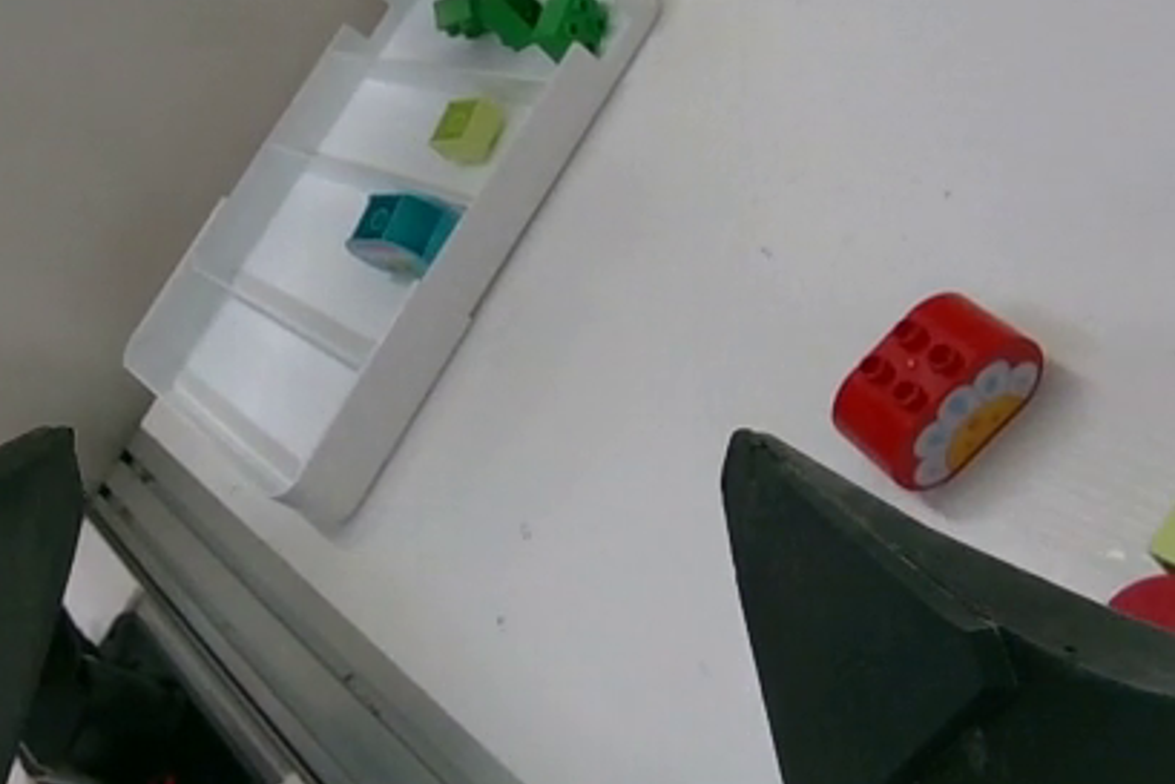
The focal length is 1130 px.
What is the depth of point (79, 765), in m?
0.549
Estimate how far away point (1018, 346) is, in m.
0.356
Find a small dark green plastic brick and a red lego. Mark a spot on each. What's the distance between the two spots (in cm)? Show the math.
Small dark green plastic brick: at (573, 18), depth: about 62.4 cm
Red lego: at (955, 371), depth: about 35.5 cm
Gap across the image: about 20.2 cm
Depth gap = 62.4 - 35.5 = 26.9 cm
Straight-line distance = sqrt(gap across the image^2 + depth gap^2) = sqrt(20.2^2 + 26.9^2) = 33.6 cm
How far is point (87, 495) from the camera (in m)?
0.843
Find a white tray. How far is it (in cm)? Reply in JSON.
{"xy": [297, 351], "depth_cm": 70.1}
